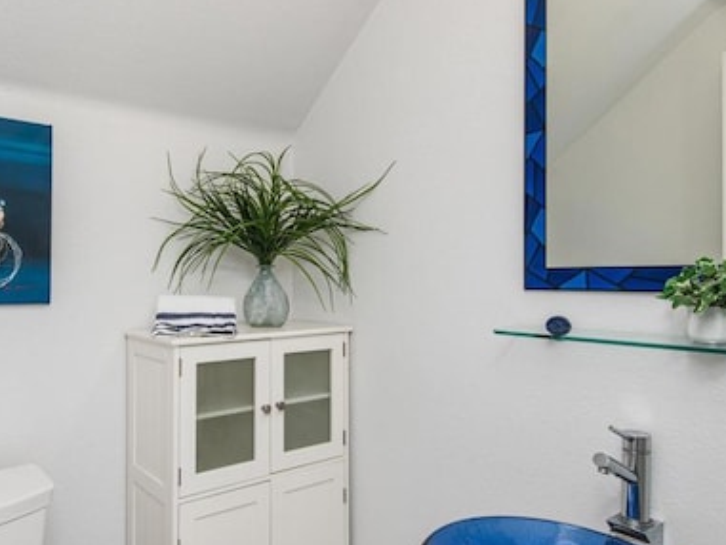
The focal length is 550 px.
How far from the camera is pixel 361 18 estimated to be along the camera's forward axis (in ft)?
5.71

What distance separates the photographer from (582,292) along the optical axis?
1325 millimetres

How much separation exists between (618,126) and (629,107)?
42 millimetres

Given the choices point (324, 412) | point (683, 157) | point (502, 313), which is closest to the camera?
point (683, 157)

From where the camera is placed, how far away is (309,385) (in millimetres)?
1715

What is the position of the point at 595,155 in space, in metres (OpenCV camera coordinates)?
(0.49, -0.26, 1.31)

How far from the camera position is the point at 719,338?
3.58ft

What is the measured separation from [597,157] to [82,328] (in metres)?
1.40

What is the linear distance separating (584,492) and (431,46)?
3.91 ft

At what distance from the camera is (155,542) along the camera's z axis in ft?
4.69

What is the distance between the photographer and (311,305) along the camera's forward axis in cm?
199

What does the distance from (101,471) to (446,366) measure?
1.06 m

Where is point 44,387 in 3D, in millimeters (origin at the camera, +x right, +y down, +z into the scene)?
(-902, 329, 1413)

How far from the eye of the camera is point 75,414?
1.47 meters

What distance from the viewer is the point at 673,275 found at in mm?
1195

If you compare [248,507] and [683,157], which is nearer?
[683,157]

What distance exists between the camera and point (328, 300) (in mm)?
1908

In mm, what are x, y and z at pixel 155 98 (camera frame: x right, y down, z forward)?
(-652, -546, 1620)

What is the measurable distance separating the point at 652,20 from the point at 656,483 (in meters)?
0.94

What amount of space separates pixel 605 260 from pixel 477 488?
0.66m

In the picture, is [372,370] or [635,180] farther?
[372,370]

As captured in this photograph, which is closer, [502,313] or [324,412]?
[502,313]

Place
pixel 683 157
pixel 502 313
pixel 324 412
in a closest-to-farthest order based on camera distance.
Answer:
pixel 683 157 < pixel 502 313 < pixel 324 412
